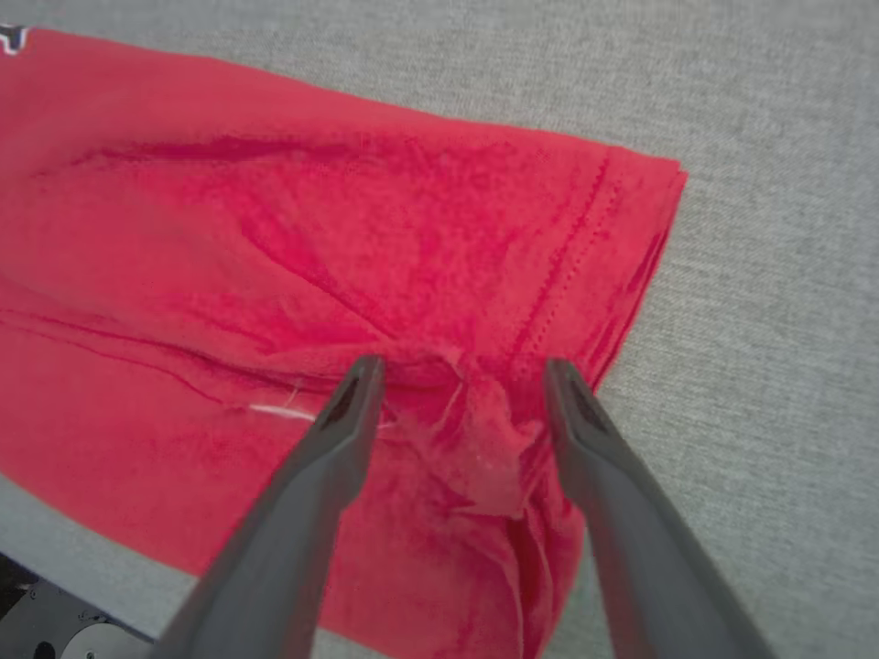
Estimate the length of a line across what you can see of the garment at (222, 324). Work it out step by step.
Real span ≈ 15.0 cm
Opposite edges: (171, 564), (276, 76)
Apparent span = sqrt((276 - 171)^2 + (564 - 76)^2) = 499 px
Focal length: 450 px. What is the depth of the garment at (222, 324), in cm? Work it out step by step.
Distance = focal length * real span / apparent span = 450 * 15.0 / 499 = 13.5 cm
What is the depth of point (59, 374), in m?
0.144
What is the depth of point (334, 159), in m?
0.130
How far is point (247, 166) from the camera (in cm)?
13.6
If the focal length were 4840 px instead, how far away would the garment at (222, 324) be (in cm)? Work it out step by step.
Distance = focal length * real span / apparent span = 4840 * 15.0 / 499 = 145.5 cm
